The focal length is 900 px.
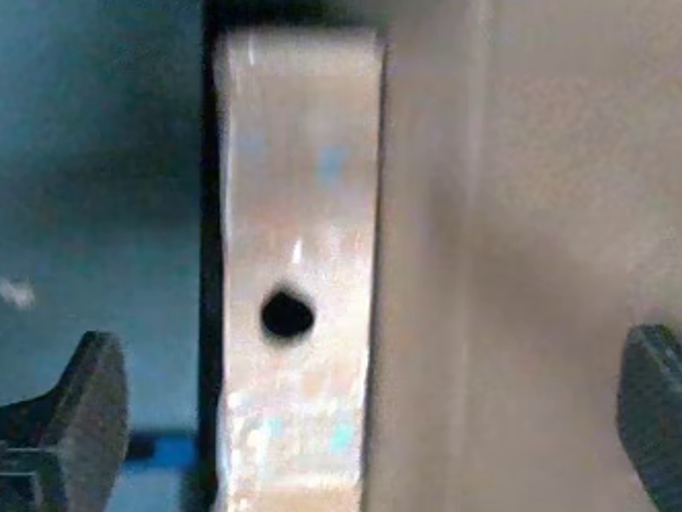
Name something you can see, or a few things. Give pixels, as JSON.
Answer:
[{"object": "cardboard box", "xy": [296, 348]}]

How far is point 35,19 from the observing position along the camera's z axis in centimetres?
28.3

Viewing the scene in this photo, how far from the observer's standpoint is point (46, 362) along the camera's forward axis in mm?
305

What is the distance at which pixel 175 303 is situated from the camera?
12.24 inches

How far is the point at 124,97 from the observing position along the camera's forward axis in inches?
11.55

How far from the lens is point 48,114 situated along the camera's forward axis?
289 millimetres

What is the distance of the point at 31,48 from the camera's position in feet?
0.932

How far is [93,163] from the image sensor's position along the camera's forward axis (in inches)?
11.63
